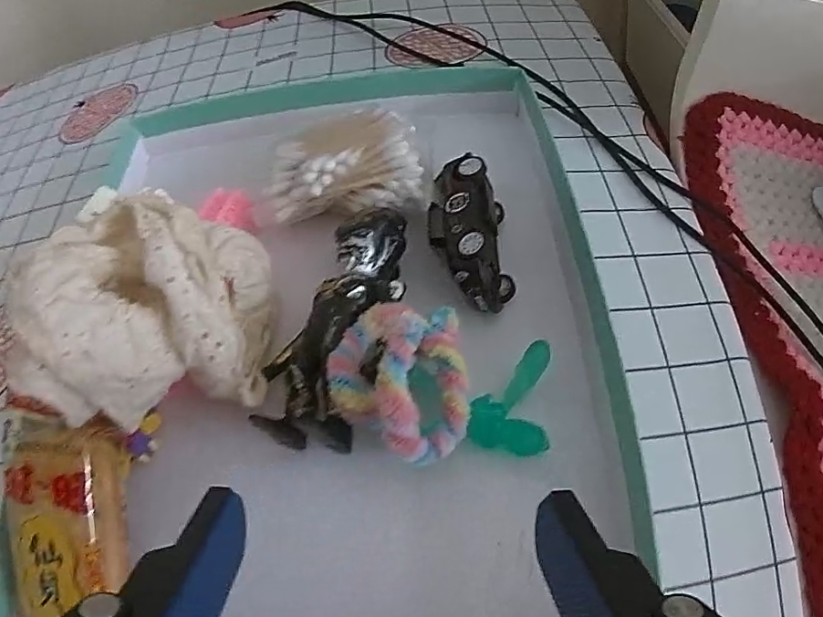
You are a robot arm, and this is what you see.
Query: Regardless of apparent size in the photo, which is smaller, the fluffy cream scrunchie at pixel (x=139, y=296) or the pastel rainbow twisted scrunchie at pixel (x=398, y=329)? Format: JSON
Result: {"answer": "pastel rainbow twisted scrunchie"}
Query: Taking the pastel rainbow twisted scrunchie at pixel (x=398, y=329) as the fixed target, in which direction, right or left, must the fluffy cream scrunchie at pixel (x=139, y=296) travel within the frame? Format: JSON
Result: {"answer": "right"}
